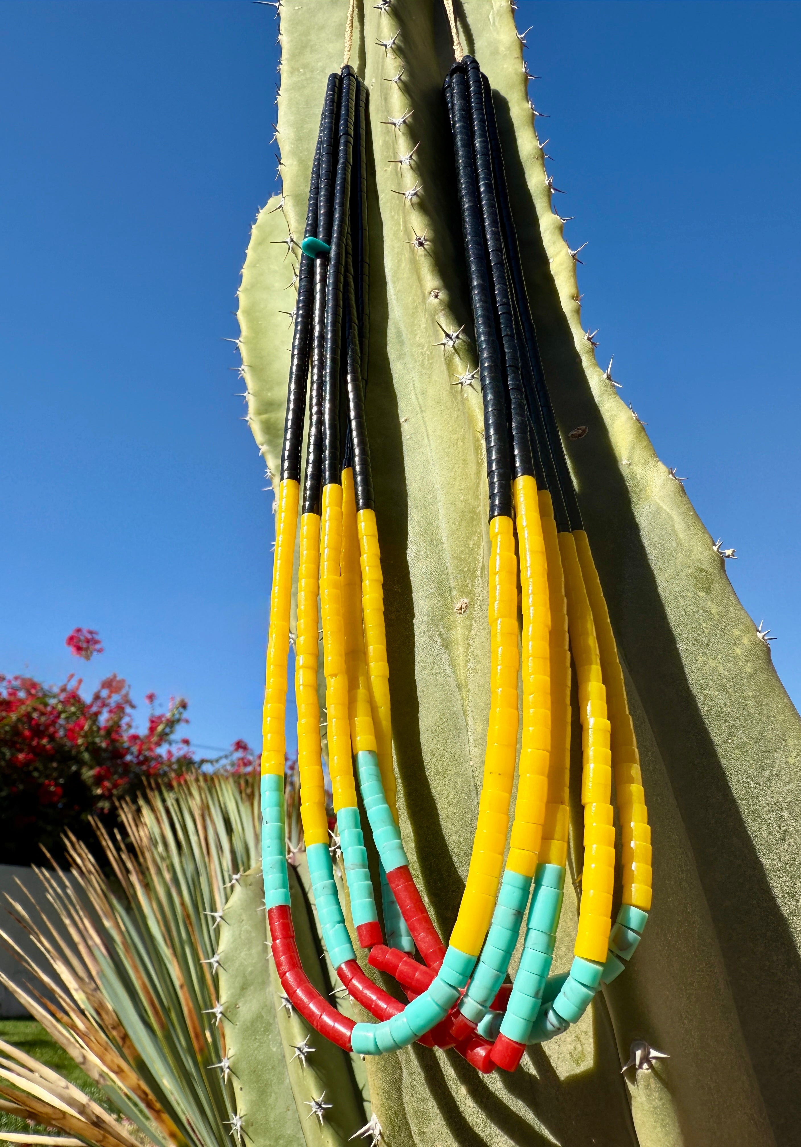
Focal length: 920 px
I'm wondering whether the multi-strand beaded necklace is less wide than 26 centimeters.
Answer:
yes
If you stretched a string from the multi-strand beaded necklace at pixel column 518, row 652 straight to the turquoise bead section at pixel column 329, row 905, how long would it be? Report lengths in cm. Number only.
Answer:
9.7
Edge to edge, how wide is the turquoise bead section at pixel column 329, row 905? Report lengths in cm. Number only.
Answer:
0.7
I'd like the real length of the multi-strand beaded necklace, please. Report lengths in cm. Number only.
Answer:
30.9
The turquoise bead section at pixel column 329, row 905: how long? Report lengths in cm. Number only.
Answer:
3.7
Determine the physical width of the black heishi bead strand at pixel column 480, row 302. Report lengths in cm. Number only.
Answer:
0.6
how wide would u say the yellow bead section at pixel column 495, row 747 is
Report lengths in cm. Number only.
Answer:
0.8
